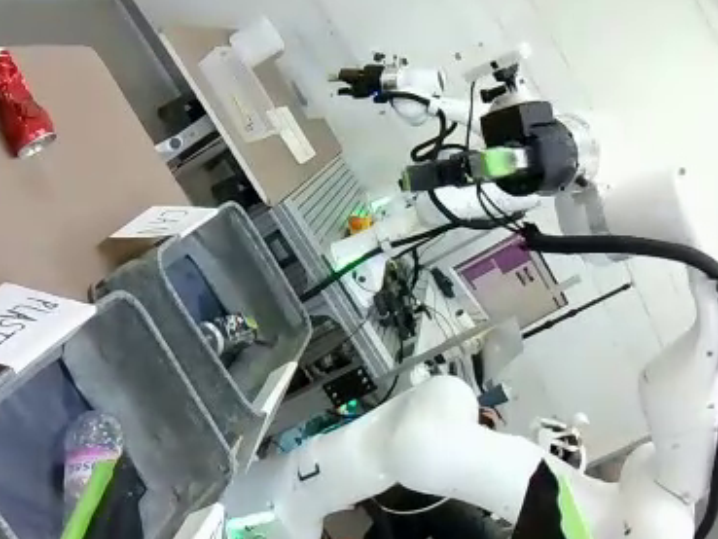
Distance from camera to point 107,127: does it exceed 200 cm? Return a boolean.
false
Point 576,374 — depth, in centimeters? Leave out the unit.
362.6
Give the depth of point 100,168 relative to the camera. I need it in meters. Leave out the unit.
0.886
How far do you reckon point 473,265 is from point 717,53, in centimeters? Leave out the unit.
163.1
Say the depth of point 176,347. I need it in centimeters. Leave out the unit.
73.2
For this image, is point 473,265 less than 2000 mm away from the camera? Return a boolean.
false
